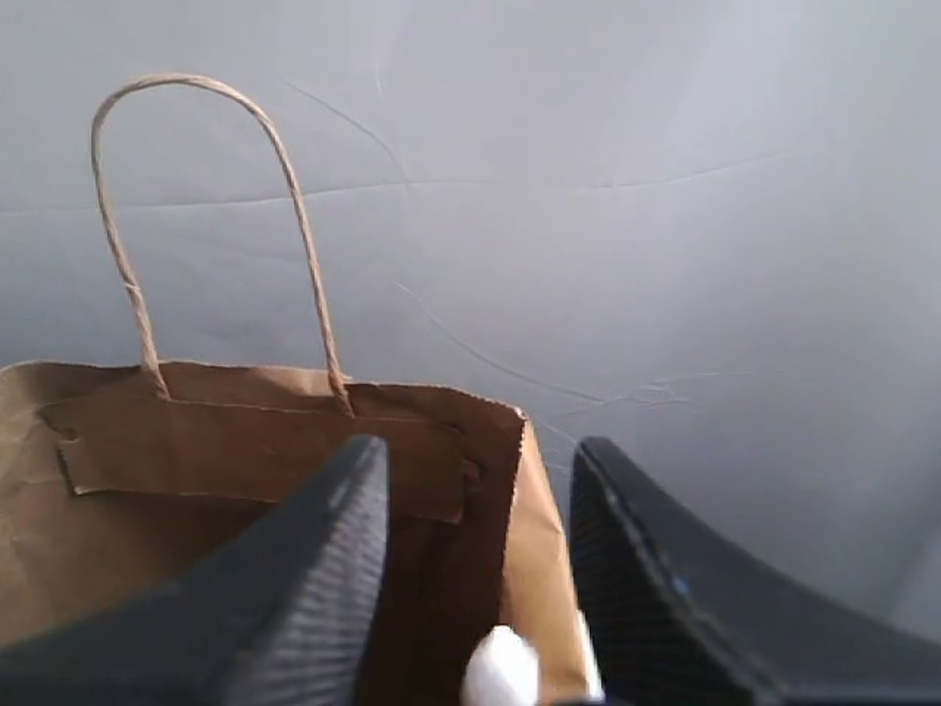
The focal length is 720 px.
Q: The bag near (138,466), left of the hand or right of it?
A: Left.
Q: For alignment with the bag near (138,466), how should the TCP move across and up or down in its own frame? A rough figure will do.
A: 12 cm left; 7 cm down.
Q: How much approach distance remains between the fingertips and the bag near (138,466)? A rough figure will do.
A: 14 cm.
